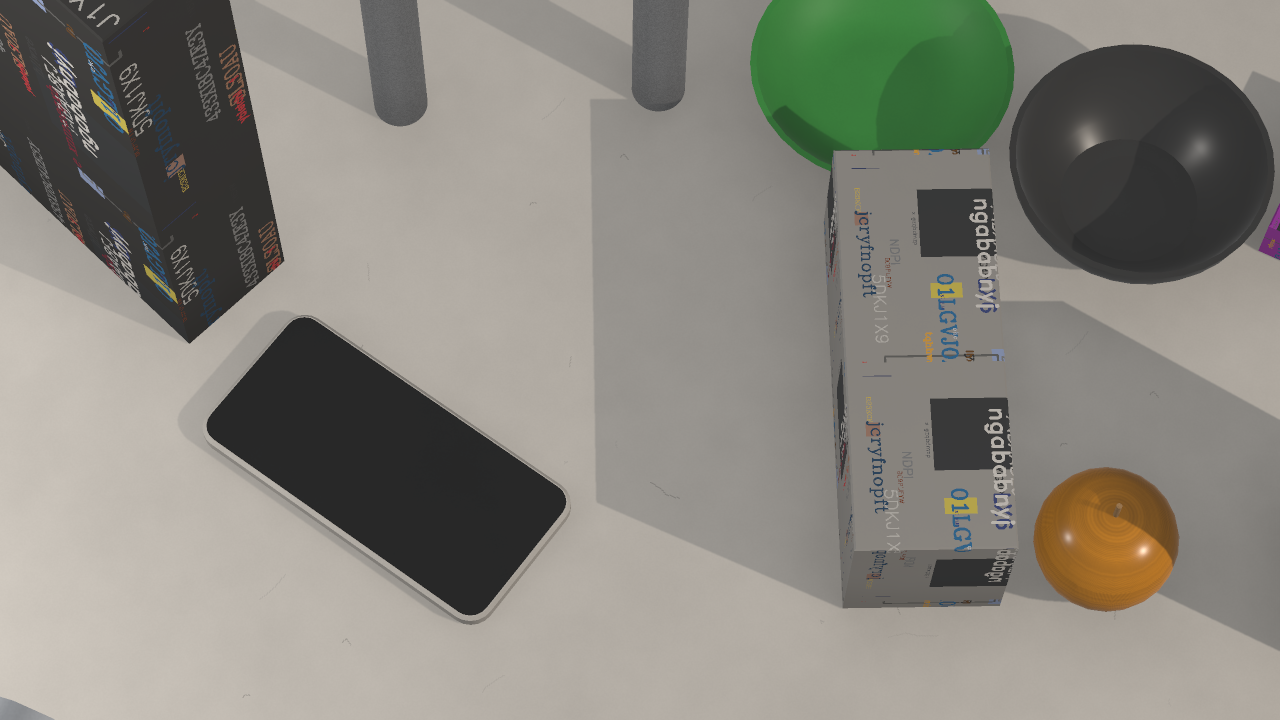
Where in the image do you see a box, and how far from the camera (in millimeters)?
(918,380), 1339 millimeters

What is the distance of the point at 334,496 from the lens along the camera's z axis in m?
1.383

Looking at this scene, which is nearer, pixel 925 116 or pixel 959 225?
pixel 959 225

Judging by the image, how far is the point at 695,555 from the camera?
138.1 cm

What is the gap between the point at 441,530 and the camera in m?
1.376

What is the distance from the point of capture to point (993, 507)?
131.5cm

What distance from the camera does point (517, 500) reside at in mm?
1383

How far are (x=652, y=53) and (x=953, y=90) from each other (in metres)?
0.151

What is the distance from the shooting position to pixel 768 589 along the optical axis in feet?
4.512

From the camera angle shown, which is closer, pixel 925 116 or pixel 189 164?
pixel 189 164

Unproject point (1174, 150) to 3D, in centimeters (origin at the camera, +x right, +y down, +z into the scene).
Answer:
(24.9, -9.8, 146.1)

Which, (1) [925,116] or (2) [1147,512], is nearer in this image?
(2) [1147,512]

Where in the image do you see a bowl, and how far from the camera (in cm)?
(1141, 163), 146.0 cm

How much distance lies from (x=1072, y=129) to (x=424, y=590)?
37.3cm

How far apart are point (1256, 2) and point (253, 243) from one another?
0.494m

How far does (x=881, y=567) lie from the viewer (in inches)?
52.19

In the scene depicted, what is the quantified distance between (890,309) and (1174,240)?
0.168 meters

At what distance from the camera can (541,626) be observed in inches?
53.82

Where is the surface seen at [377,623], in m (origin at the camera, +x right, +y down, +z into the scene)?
(-0.115, 0.115, 1.367)
